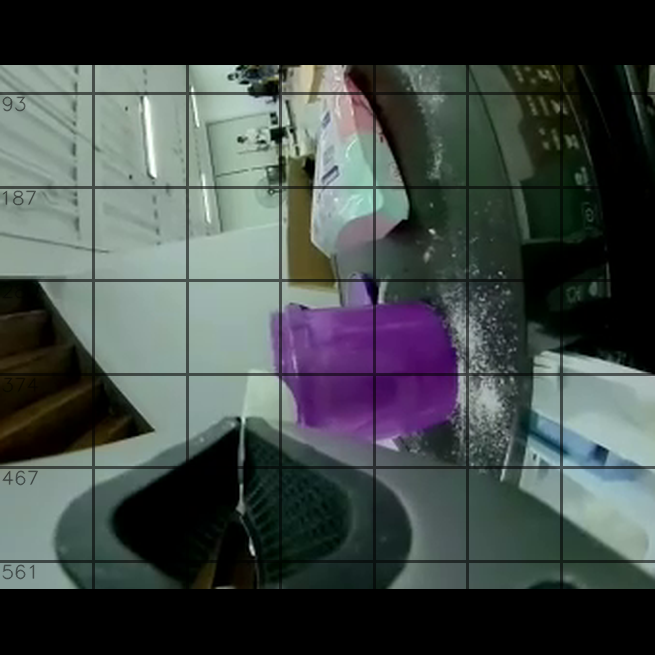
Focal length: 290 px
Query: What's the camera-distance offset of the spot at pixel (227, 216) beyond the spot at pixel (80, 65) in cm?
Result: 306 cm
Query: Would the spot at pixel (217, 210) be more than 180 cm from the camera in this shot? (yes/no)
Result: Yes
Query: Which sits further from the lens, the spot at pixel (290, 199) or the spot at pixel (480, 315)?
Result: The spot at pixel (290, 199)
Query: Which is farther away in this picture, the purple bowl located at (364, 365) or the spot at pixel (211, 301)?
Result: The spot at pixel (211, 301)
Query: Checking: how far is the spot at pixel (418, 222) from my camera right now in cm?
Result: 30 cm
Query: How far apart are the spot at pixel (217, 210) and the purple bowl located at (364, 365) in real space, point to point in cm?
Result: 502 cm
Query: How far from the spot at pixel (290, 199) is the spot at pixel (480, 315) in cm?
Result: 105 cm
